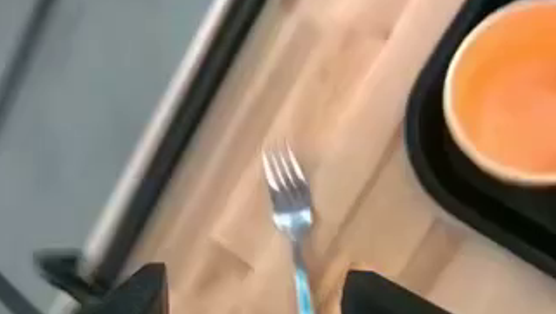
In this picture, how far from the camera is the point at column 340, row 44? 41.2 cm
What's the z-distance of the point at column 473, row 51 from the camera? 30.2 cm
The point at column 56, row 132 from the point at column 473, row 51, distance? 145.7 cm
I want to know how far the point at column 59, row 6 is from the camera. 161.2 cm
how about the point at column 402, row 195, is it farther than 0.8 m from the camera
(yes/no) No
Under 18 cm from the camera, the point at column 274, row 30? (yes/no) No
